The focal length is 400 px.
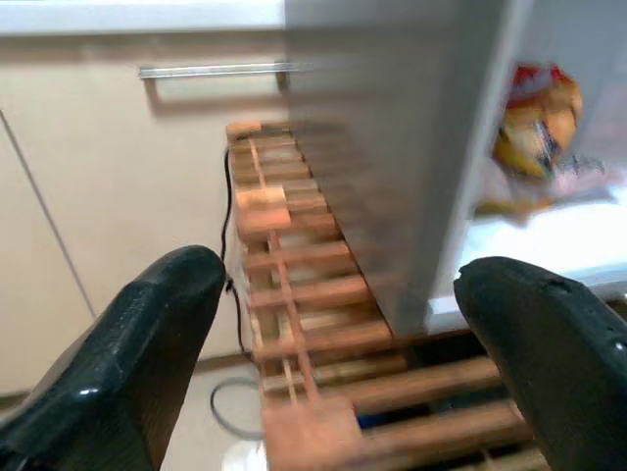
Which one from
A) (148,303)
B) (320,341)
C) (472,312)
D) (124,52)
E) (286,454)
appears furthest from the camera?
(124,52)

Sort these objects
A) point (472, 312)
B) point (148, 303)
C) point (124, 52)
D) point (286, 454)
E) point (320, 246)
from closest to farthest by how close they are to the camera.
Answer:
point (148, 303)
point (472, 312)
point (286, 454)
point (320, 246)
point (124, 52)

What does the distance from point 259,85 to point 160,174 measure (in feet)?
0.646

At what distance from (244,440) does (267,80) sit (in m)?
0.718

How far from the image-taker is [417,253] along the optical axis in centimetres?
22.4

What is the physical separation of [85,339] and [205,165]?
0.563 metres

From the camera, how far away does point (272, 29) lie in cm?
50.3

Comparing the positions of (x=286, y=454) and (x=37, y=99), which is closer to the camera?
(x=286, y=454)

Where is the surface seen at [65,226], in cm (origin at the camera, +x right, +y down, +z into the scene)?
(-37.6, -0.7, 60.5)

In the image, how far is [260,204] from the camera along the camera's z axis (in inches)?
15.35

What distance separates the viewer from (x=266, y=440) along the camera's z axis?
0.197m

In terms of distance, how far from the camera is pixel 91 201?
0.590m

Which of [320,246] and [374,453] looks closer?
[374,453]

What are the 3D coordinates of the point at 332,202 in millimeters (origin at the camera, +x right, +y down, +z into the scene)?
(20, -27, 383)

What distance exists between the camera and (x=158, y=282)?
0.075m

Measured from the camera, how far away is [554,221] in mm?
315

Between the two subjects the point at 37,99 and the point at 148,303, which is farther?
the point at 37,99

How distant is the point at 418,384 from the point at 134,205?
521mm

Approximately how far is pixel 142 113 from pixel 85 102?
0.066 metres

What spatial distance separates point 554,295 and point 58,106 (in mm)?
583

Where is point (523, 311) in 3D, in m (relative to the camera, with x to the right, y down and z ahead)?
(0.042, 0.016, 0.078)

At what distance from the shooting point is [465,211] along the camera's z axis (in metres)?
0.188

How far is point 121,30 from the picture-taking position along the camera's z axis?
460mm
